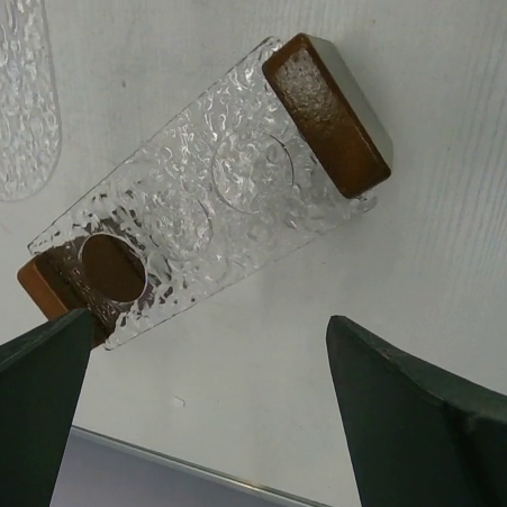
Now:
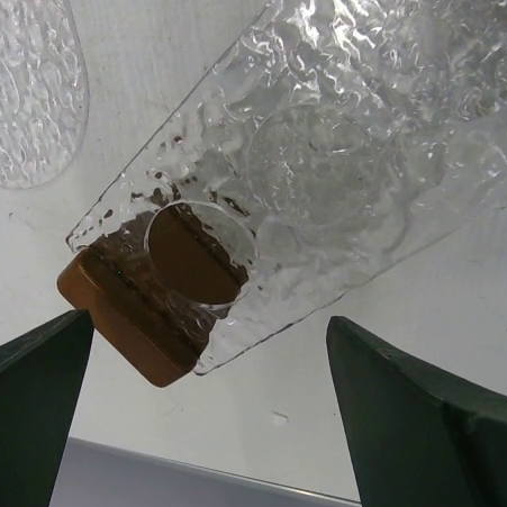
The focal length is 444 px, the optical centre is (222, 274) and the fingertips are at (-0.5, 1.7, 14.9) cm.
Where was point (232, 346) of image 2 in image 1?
[129, 331]
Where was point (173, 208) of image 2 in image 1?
[98, 236]
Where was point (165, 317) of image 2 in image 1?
[88, 307]
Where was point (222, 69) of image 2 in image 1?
[131, 161]
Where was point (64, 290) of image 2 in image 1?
[22, 281]
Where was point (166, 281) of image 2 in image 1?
[91, 282]
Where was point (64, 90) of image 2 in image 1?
[44, 138]
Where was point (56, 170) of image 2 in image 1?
[31, 191]
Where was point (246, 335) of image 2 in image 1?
[139, 324]
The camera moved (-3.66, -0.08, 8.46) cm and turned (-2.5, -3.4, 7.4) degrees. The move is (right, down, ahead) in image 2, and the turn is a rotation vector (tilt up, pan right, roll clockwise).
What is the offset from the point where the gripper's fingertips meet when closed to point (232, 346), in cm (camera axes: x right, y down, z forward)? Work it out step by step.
In image 1: (129, 331)
Lens distortion: small
With the camera's turn undone = (129, 331) rotated by (2.5, 3.4, -7.4) degrees = (163, 321)
Disparity in x = 163 - 232 = -69 px
Pixels from centre = 163 - 222 = -59 px
Depth = (focal length * move right - pixels from centre * move ahead) / disparity = (444 * (-3.66) - (-59) * 8.46) / (-69) = (-1625.04 - (-499.14)) / (-69) = -1125.9 / (-69) = 16.3 cm
Right of the camera = (x - centre x) * depth / focal length = (232 - 222) * 16.3 / 444 = 0.4 cm
Down from the camera = (y - centre y) * depth / focal length = (346 - 274) * 16.3 / 444 = 2.6 cm
Offset = (right, down, depth) - fingertips = (0.4, 2.6, 16.3) - (-0.5, 1.7, 14.9) = (0.9, 0.9, 1.4) cm
Between the fingers? maybe
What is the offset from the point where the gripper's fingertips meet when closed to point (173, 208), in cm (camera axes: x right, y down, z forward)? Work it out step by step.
In image 1: (98, 236)
Lens distortion: small
With the camera's turn undone = (98, 236) rotated by (2.5, 3.4, -7.4) degrees = (120, 232)
Disparity in x = 120 - 173 = -53 px
Pixels from centre = 120 - 222 = -102 px
Depth = (focal length * move right - pixels from centre * move ahead) / disparity = (444 * (-3.66) - (-102) * 8.46) / (-53) = (-1625.04 - (-862.92)) / (-53) = -762.12 / (-53) = 14.4 cm
Right of the camera = (x - centre x) * depth / focal length = (173 - 222) * 14.4 / 444 = -1.6 cm
Down from the camera = (y - centre y) * depth / focal length = (208 - 274) * 14.4 / 444 = -2.1 cm
Offset = (right, down, depth) - fingertips = (-1.6, -2.1, 14.4) - (-0.5, 1.7, 14.9) = (-1.1, -3.8, -0.5) cm
Between the fingers? no
